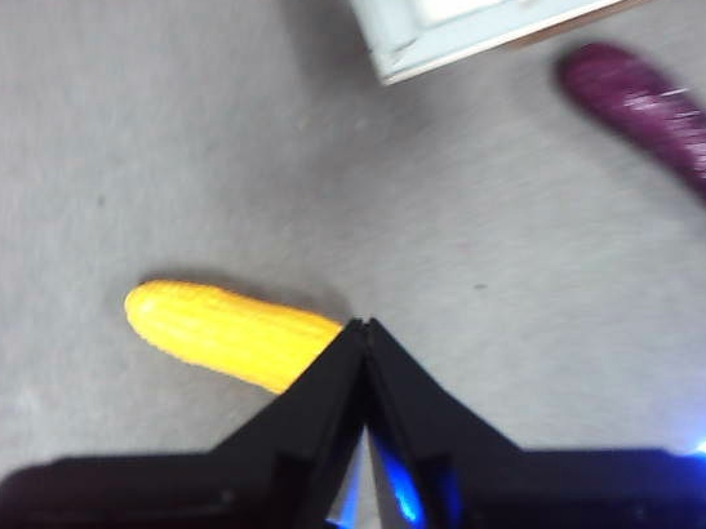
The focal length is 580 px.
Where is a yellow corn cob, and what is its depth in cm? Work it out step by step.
Position in the image: (260, 342)
Opposite edges: (217, 369), (238, 295)
Span in the image = √((238 - 217)² + (369 - 295)²) = 77 px
Actual span ≈ 4.0 cm
Distance from the camera = focal length × actual span / span in the image = 580 × 4.0 / 77 = 30.1 cm
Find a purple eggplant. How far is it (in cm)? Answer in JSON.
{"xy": [609, 83], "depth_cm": 31.7}
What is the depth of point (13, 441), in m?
0.353
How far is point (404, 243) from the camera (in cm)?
34.6
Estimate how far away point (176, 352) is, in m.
0.316
